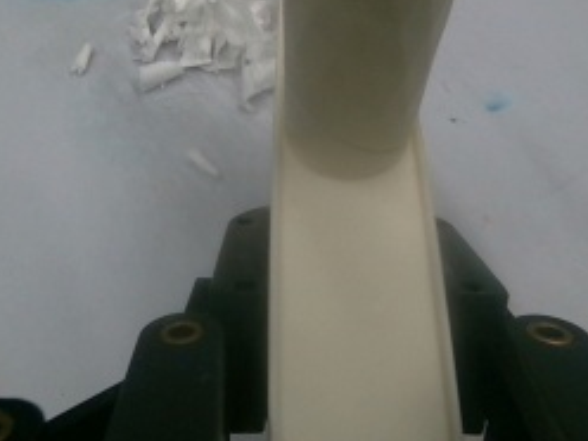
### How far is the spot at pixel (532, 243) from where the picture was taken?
About 7.8 in from the camera.

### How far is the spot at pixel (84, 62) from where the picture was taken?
About 9.1 in from the camera.

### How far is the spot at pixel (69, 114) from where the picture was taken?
About 8.5 in from the camera.

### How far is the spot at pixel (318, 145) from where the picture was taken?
About 3.7 in from the camera.

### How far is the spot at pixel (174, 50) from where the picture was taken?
About 9.2 in from the camera.

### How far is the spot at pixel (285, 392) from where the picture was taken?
About 2.9 in from the camera.

